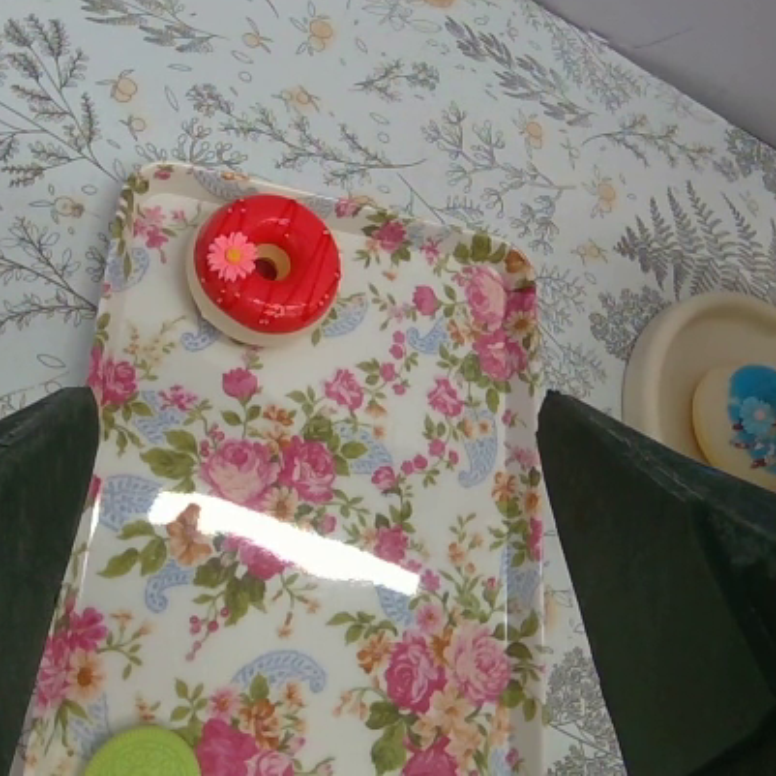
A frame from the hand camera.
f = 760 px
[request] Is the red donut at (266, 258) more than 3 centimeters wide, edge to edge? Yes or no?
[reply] yes
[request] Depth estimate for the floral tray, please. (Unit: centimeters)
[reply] 32.0
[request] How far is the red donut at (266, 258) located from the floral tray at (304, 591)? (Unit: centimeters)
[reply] 14.3
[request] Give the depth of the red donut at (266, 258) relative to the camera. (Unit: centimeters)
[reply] 33.2
